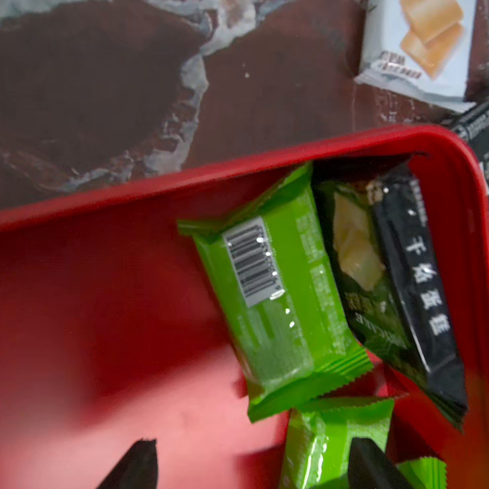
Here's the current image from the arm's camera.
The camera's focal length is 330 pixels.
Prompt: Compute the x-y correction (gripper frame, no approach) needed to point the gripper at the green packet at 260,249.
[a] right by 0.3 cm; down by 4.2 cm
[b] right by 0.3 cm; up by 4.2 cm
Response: [b] right by 0.3 cm; up by 4.2 cm

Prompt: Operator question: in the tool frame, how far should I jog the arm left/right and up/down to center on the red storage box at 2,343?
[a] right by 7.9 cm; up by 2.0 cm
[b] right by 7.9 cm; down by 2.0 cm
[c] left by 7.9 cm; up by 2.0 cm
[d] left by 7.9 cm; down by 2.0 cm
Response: [c] left by 7.9 cm; up by 2.0 cm

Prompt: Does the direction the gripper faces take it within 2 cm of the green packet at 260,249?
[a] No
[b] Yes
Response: [a] No

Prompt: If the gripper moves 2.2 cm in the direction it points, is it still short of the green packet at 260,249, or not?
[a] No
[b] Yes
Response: [b] Yes

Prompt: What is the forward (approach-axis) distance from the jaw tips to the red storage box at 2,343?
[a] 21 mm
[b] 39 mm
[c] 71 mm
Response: [a] 21 mm

